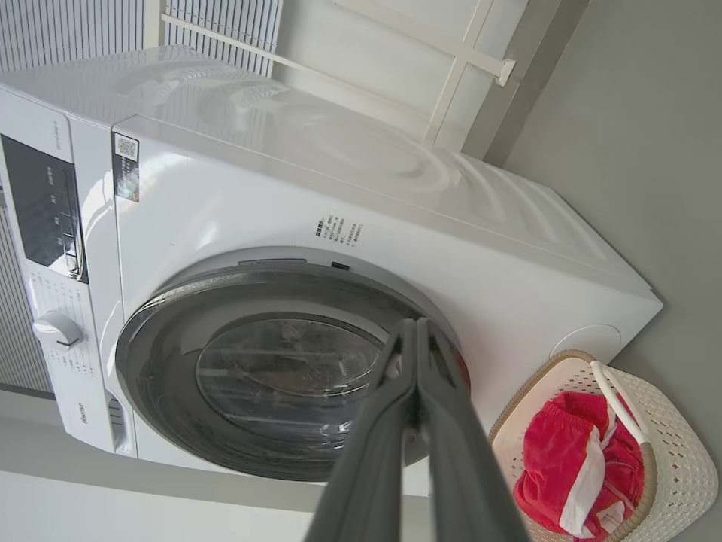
<question>does the spot at x=380, y=257 exceed 94 centimeters in distance from the camera
True or false?</question>
<answer>false</answer>
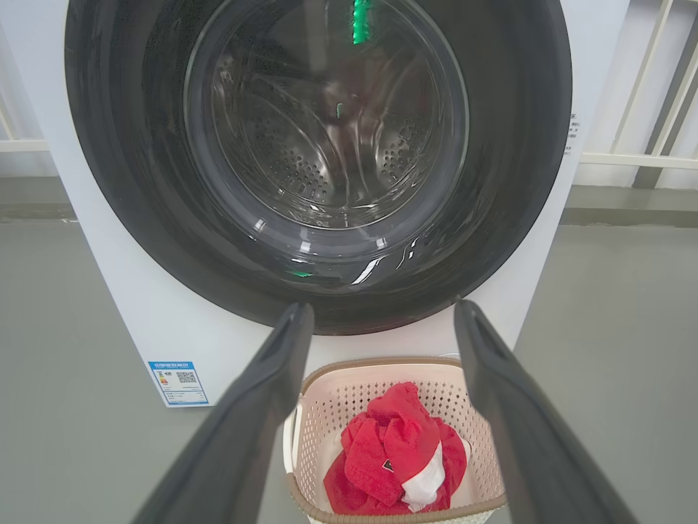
<question>does the spot at x=440, y=36 exceed 20 centimeters in distance from the camera
True or false?</question>
<answer>true</answer>
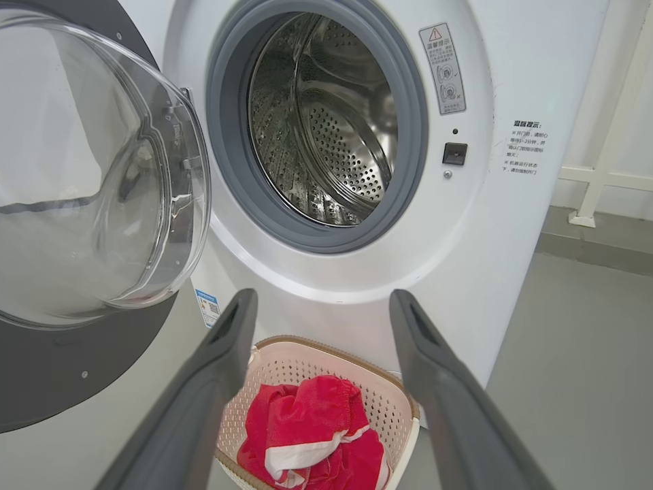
<question>does the spot at x=185, y=215 exceed 20 centimeters in distance from the camera
True or false?</question>
<answer>true</answer>
